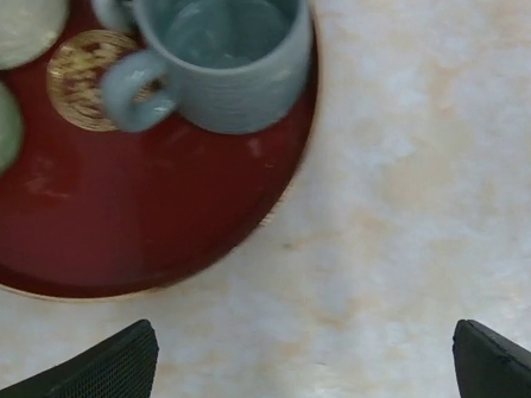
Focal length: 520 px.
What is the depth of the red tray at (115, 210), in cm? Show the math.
True span ≈ 18.8 cm
Edges: (30, 63), (223, 255)
Span in the image = √((223 − 30)² + (255 − 63)²) = 272 px
Distance from the camera = focal length × true span / span in the image = 520 × 18.8 / 272 = 35.9 cm
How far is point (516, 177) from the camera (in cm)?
36.3
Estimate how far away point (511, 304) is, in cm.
35.8
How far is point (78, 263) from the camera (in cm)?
34.1
